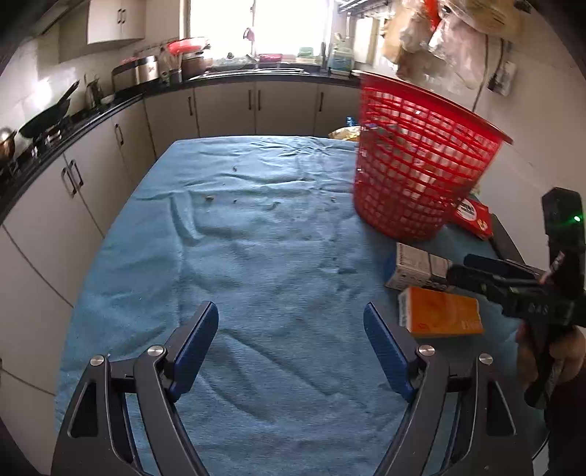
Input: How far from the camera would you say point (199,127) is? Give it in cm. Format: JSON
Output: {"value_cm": 118.4}
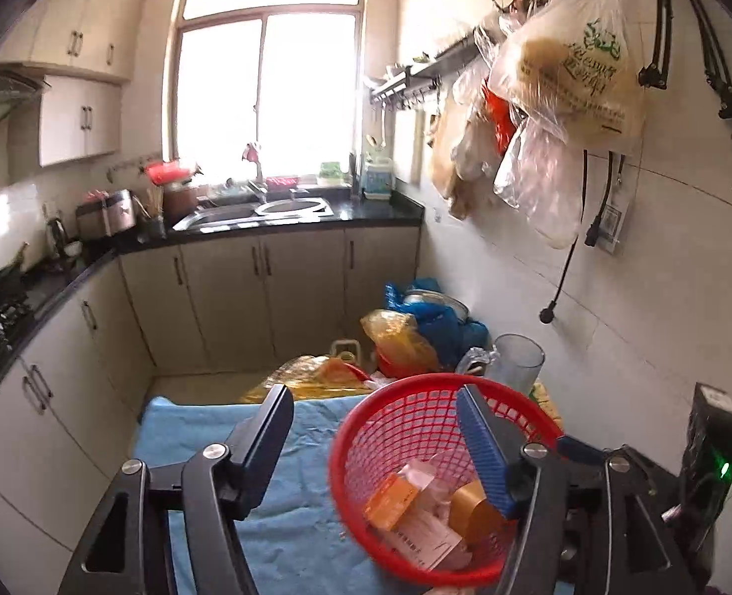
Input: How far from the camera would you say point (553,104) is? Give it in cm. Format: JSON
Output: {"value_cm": 31.7}
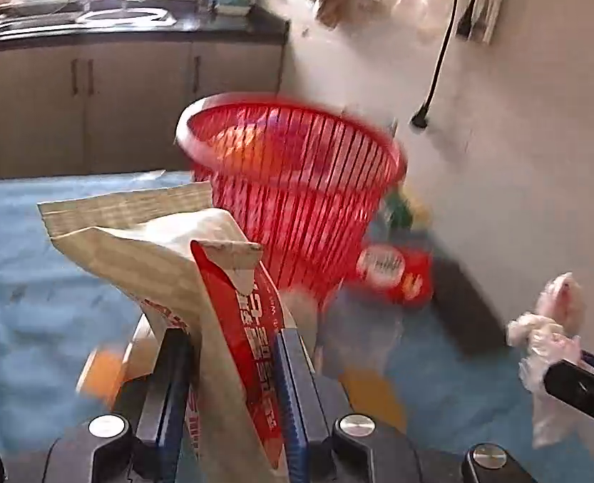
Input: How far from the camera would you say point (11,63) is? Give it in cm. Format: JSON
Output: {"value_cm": 112.0}
